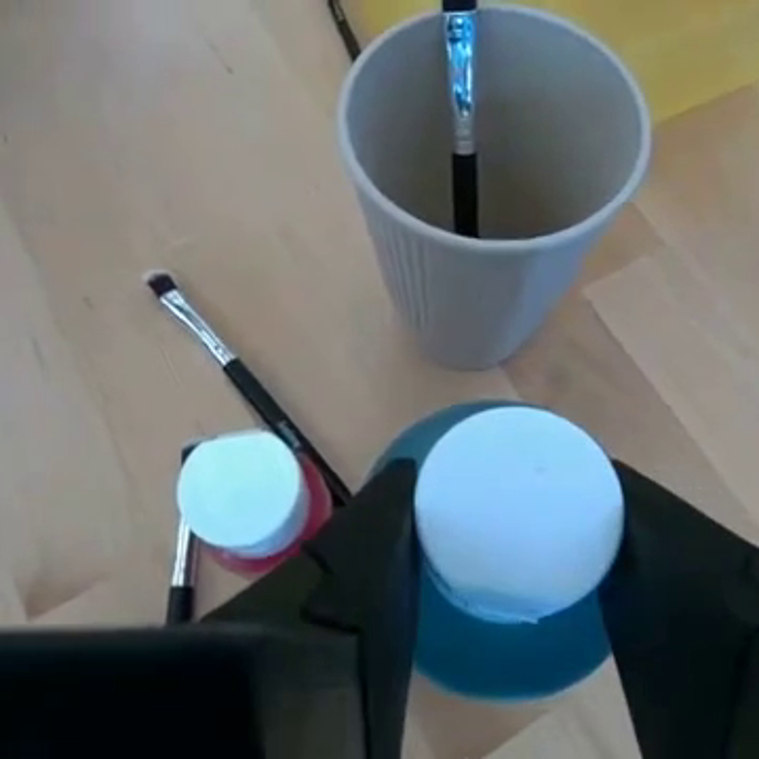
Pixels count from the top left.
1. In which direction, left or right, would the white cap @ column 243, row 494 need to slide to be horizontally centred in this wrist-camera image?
right
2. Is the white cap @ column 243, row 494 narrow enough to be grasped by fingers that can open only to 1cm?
nope
